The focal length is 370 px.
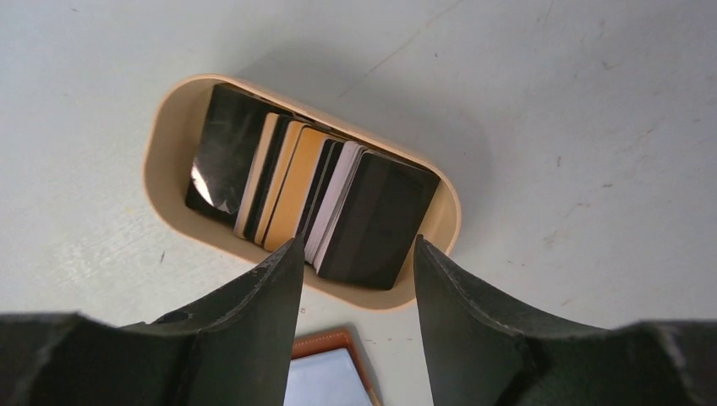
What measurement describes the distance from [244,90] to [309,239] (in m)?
0.10

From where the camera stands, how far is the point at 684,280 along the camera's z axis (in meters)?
0.26

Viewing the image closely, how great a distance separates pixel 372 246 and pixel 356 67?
115 millimetres

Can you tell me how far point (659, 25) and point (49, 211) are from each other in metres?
0.43

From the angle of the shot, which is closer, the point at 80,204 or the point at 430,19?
the point at 430,19

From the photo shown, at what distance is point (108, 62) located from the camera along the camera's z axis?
0.24 meters

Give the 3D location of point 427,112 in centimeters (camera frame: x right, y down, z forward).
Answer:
(4.3, -5.9, 23.7)

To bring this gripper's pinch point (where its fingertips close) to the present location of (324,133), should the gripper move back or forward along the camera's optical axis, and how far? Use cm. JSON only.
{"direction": "forward", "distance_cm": 7.1}

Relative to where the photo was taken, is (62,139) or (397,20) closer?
(397,20)

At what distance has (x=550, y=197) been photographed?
0.808 ft

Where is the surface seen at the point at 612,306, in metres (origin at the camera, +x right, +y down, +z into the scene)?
(0.184, 0.076, 0.264)

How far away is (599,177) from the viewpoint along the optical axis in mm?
240

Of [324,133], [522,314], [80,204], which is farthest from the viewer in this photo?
[80,204]

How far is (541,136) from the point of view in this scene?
0.775ft

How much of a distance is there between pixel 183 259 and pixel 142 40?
0.512 feet

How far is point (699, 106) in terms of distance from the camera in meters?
0.23

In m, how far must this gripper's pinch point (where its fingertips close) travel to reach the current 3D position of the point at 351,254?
0.09

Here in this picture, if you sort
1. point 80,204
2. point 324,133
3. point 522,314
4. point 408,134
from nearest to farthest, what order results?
point 522,314 → point 324,133 → point 408,134 → point 80,204

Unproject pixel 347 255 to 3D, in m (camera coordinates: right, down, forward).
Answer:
(-0.009, 0.034, 0.234)

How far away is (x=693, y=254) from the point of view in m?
0.25

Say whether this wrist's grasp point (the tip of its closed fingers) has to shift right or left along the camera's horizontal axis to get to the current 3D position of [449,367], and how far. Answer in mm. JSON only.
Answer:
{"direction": "right", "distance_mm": 24}

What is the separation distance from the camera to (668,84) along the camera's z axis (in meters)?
0.22

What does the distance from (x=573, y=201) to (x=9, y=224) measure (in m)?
0.42

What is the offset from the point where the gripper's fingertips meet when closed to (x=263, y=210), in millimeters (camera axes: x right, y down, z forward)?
(-62, -12, 87)

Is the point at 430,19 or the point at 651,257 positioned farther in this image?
the point at 651,257

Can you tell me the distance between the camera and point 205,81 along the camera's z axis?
20.7 cm

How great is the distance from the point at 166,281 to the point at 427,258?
0.24 metres
